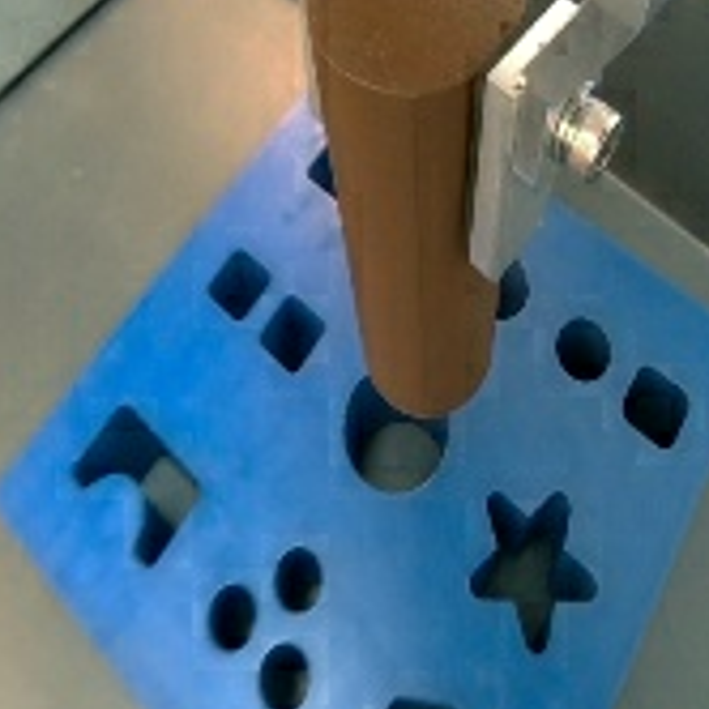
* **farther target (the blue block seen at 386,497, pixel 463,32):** the blue block seen at 386,497
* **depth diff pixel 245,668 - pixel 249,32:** -0.18 meters
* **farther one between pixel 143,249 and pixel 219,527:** pixel 143,249
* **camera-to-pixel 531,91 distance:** 0.10 meters
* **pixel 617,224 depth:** 0.36 meters
